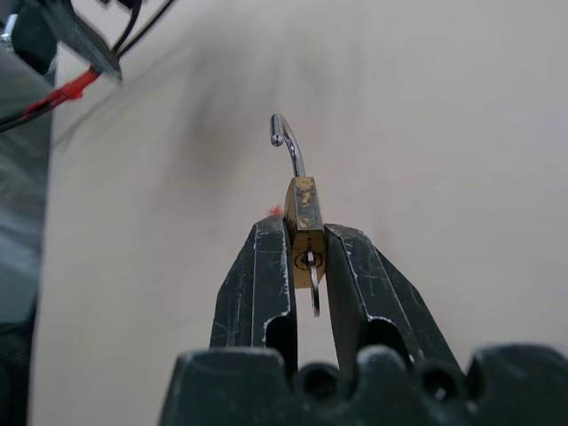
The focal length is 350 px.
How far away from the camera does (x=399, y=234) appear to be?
169 mm

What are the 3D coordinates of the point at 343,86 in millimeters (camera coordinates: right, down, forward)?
(40, -82, 232)

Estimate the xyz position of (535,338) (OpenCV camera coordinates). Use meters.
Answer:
(0.095, 0.048, 0.133)

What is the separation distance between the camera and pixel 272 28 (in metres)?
0.293

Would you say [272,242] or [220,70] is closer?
[272,242]

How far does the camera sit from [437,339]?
6.2 cm

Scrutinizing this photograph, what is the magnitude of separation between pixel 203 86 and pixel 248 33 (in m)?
0.065

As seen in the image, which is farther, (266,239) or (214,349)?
(266,239)

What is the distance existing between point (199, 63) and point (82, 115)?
119 mm

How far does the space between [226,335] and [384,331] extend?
0.028m

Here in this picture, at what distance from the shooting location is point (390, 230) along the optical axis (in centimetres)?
17.2

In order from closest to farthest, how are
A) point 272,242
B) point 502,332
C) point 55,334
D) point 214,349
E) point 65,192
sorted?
point 214,349, point 272,242, point 502,332, point 55,334, point 65,192

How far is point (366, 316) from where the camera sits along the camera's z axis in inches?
2.48

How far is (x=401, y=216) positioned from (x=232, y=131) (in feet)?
0.429

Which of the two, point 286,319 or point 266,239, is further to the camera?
point 266,239

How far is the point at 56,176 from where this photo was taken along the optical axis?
286mm

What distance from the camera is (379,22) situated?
9.99 inches

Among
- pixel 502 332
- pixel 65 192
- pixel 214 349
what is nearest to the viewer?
pixel 214 349

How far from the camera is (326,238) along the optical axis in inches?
3.75

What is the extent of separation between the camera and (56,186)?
278 mm

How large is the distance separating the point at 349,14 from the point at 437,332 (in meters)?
0.270

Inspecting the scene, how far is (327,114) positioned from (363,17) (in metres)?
0.098

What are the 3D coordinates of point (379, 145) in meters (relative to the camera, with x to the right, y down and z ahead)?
(0.054, -0.037, 0.199)
